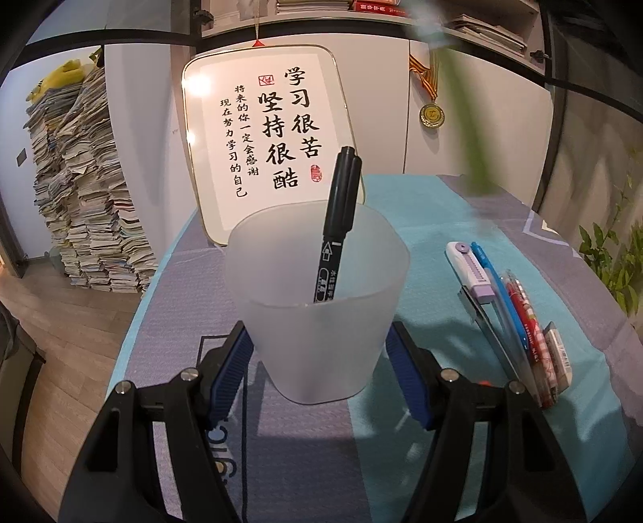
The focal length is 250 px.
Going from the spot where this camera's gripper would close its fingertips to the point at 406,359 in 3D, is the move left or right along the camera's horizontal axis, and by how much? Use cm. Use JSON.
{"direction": "right", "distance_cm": 3.4}

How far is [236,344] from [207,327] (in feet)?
0.323

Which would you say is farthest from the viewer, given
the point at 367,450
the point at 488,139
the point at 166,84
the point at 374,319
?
the point at 488,139

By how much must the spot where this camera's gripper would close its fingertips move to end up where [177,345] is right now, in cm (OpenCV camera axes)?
(-11.2, 2.9, 2.8)

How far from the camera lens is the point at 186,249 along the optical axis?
0.835 ft

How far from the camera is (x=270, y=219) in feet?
0.370

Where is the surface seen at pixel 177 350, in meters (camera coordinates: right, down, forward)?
(-0.110, 0.067, 0.155)

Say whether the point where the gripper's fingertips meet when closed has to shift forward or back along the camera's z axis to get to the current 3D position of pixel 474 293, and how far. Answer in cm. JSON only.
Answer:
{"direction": "forward", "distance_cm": 5.1}

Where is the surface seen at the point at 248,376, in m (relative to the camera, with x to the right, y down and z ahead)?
(-0.049, 0.074, 0.144)

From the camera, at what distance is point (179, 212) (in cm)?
57.9

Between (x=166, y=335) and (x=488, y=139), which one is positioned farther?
(x=488, y=139)

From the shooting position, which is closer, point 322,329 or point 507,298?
point 322,329

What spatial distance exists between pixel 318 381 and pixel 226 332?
0.098 m

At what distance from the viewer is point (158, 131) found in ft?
1.433

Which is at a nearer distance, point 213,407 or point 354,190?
point 213,407

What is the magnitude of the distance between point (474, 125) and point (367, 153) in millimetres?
319

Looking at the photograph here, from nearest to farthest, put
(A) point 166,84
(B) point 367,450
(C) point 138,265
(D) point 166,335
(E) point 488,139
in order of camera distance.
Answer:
(B) point 367,450 < (D) point 166,335 < (A) point 166,84 < (E) point 488,139 < (C) point 138,265

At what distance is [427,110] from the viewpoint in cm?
47.4

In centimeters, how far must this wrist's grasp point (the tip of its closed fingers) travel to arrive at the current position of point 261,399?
6.2

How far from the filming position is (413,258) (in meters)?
0.234

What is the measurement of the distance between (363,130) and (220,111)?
398mm

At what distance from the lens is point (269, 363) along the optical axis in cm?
10.3

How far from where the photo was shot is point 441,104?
0.468 metres

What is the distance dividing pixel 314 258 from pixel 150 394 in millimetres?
102

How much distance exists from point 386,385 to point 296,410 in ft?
0.188

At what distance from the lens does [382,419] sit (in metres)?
0.120

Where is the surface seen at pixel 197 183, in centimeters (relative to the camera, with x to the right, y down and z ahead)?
(-13.4, -8.5, 23.0)
